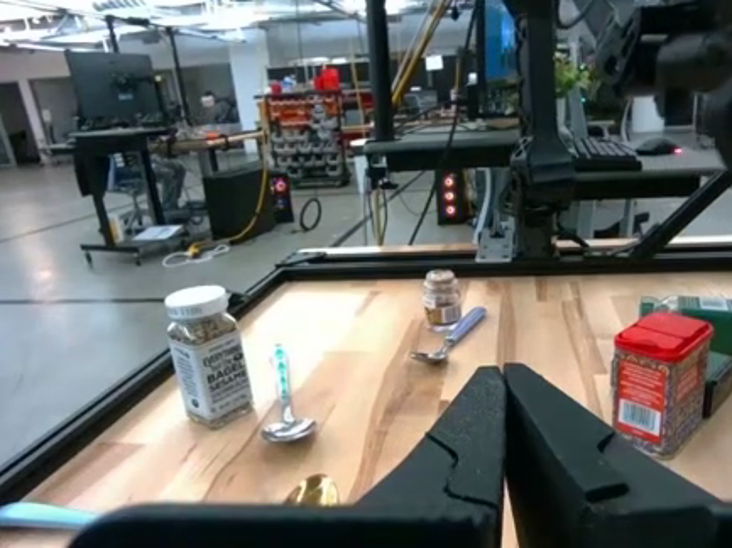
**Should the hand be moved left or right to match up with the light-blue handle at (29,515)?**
It's left for the light-blue handle at (29,515).

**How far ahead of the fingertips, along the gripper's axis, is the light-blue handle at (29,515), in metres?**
Looks like 0.177 m.

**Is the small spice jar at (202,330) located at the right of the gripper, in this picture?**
no

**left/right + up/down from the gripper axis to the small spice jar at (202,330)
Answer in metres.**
You'd move 0.204 m to the left and 0.119 m down.

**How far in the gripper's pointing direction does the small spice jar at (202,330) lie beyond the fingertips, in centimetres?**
29.1 cm ahead.

